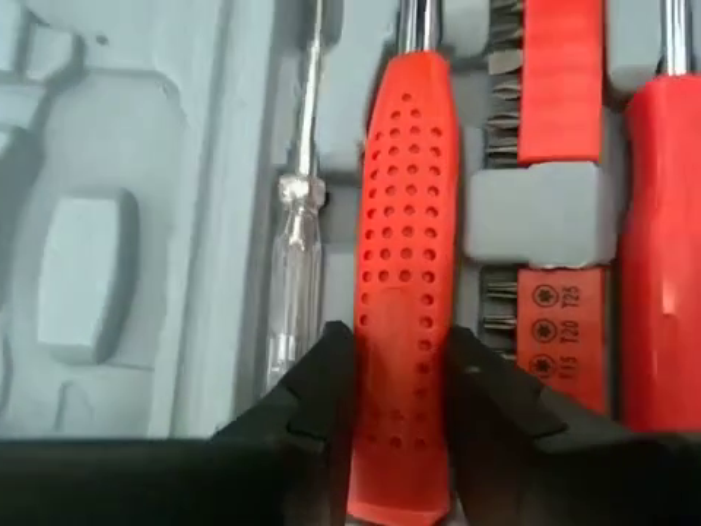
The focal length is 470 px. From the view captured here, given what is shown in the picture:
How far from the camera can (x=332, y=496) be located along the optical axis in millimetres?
70

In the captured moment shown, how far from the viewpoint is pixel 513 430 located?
6.4cm

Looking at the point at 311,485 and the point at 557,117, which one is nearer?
the point at 311,485

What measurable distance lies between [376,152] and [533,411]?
0.234 ft

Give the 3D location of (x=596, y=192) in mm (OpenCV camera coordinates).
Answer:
(54, -16, 103)

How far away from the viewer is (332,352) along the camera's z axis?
86 millimetres

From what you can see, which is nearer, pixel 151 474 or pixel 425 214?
pixel 151 474

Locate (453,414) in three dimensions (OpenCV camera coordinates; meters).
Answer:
(0.019, 0.029, 0.089)

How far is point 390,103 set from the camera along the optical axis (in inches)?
4.51

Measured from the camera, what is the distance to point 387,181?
113 millimetres

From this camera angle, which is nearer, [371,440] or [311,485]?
[311,485]

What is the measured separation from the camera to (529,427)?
0.202 feet

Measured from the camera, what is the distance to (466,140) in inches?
4.73

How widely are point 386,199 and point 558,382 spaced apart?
0.055 metres

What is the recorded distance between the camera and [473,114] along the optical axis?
0.123 meters

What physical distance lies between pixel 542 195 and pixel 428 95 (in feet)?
0.117
